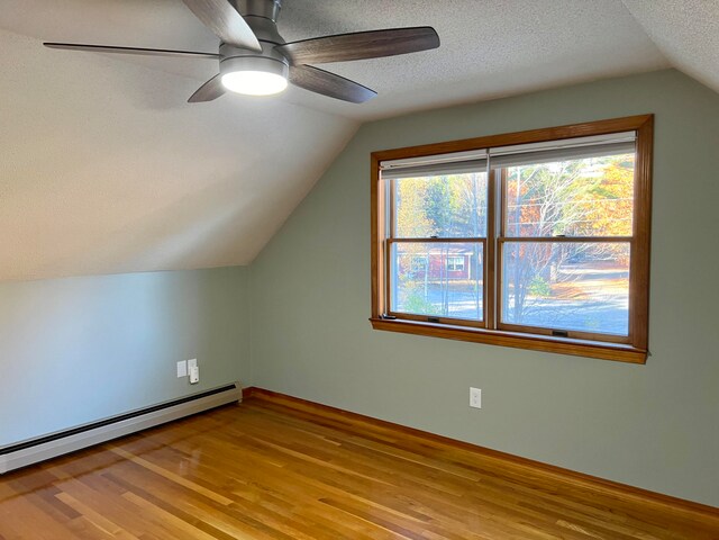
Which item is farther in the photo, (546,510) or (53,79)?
(546,510)

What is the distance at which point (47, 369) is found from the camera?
126 inches

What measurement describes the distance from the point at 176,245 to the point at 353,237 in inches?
49.0

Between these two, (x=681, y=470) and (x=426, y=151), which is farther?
(x=426, y=151)

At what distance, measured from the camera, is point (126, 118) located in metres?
2.48

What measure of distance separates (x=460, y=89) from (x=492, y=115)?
0.35 m

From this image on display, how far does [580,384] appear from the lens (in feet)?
9.32

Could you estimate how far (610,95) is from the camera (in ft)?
8.75

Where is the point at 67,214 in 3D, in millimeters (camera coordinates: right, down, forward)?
(-1587, -303, 2816)

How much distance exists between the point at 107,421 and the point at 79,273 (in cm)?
100

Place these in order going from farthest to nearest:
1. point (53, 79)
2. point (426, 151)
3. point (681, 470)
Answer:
1. point (426, 151)
2. point (681, 470)
3. point (53, 79)

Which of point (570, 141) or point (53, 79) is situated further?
point (570, 141)

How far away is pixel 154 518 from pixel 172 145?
190 cm

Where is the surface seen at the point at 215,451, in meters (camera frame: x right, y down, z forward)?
(-0.93, 1.16, 3.32)

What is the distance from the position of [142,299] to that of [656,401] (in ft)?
10.8

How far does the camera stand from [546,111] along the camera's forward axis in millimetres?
2863

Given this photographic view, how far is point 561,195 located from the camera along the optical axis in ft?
9.48

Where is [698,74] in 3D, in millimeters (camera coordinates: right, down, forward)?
(1473, -848, 2250)

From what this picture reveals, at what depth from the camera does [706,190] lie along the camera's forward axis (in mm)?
2451

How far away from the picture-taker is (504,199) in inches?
122

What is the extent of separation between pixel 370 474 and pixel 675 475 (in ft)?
5.20

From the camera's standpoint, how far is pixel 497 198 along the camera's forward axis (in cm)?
310

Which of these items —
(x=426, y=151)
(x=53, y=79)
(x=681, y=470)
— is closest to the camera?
(x=53, y=79)
